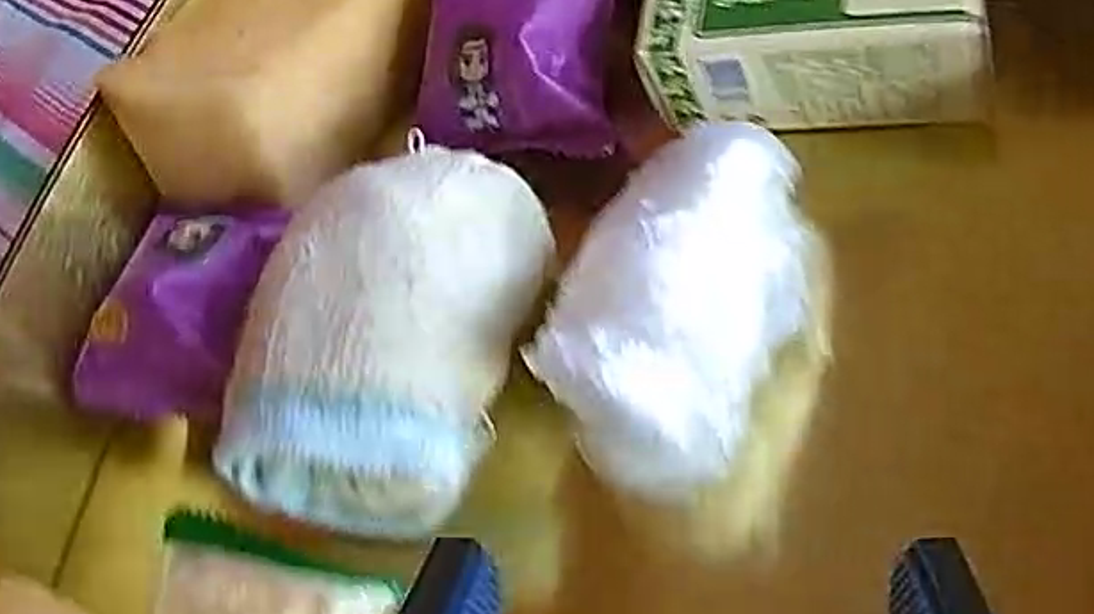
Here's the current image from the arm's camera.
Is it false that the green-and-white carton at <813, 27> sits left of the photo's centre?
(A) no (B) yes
B
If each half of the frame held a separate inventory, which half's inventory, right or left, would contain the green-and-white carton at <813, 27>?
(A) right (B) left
A
